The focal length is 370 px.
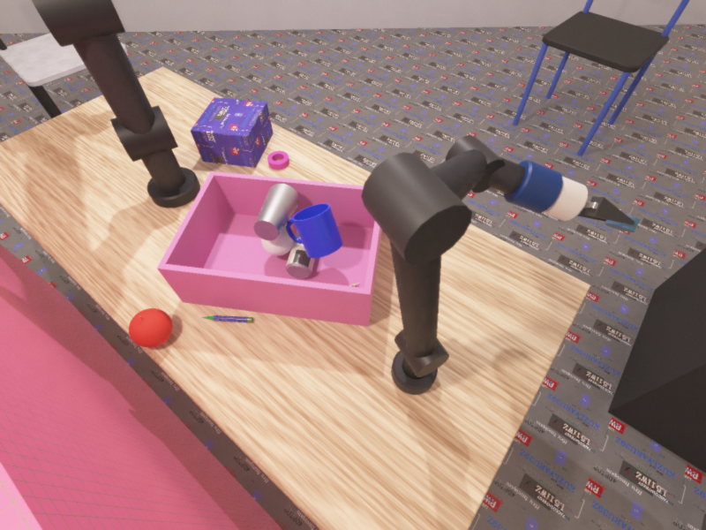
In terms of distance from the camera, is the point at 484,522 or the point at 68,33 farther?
the point at 484,522

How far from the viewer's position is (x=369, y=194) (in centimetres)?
28.7

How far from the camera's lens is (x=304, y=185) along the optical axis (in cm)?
78.9

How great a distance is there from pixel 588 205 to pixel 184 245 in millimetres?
694

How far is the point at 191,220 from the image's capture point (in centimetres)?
73.4

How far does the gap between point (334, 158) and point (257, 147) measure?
0.679 feet

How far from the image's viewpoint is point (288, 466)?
58.3 cm

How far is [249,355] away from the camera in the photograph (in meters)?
0.69

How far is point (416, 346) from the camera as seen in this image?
505 millimetres

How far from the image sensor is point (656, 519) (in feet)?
3.40

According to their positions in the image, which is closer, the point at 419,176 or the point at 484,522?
the point at 419,176

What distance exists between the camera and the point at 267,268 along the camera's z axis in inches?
31.57

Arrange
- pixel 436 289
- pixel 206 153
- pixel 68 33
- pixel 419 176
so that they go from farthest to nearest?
pixel 206 153
pixel 68 33
pixel 436 289
pixel 419 176

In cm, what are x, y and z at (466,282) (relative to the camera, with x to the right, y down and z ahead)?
(23.6, 3.6, 77.9)

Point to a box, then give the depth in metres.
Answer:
[233, 132], 0.930 metres

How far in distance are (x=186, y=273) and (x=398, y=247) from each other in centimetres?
50.6

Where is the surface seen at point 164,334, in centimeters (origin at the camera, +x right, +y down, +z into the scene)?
(-34.1, 12.5, 67.5)

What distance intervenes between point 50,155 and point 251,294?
2.709 ft

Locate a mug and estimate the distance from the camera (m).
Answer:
[316,230], 0.686 m

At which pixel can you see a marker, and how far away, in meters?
[230,319], 0.723 meters
